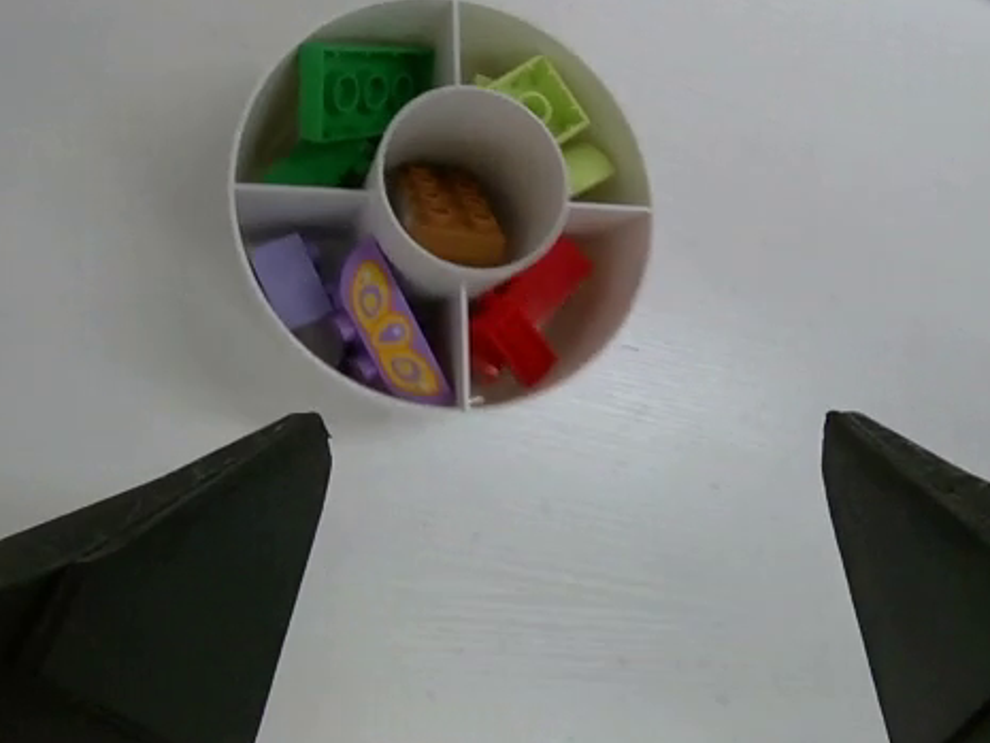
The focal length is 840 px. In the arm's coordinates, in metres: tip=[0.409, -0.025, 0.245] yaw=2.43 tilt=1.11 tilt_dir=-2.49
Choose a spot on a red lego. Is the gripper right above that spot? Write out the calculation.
Red lego: at (507, 318)
Going straight down, the gripper lands at: (386, 464)
Offset right in the image ≈ 0.031 m
Offset up in the image ≈ 0.052 m
Image right, in the arm's axes = (cos(yaw), sin(yaw)) = (cos(2.43), sin(2.43)) = (-0.757, 0.653)
Image up, in the arm's axes = (-sin(yaw), cos(yaw)) = (-0.653, -0.757)
Move = offset right × image right + offset up × image up = 0.031 × (-0.757, 0.653) + 0.052 × (-0.653, -0.757) = (-0.057, -0.019) m
Target = tip + move = (0.409, -0.025) + (-0.057, -0.019) = (0.352, -0.044) m
Distance to move = √((-0.057)² + (-0.019)²) = 0.060 m
Lined up (within 0.02 m)? 0.060 ≥ 0.02, so no
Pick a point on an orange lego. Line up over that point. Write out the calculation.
Orange lego: at (441, 205)
Going straight down, the gripper lands at: (386, 464)
Offset right in the image ≈ 0.003 m
Offset up in the image ≈ 0.088 m
Image right, in the arm's axes = (cos(yaw), sin(yaw)) = (cos(2.43), sin(2.43)) = (-0.757, 0.653)
Image up, in the arm's axes = (-sin(yaw), cos(yaw)) = (-0.653, -0.757)
Move = offset right × image right + offset up × image up = 0.003 × (-0.757, 0.653) + 0.088 × (-0.653, -0.757) = (-0.060, -0.065) m
Target = tip + move = (0.409, -0.025) + (-0.060, -0.065) = (0.349, -0.090) m
Distance to move = √((-0.060)² + (-0.065)²) = 0.088 m
Lined up before the move (within 0.02 m)? 0.088 ≥ 0.02, so no
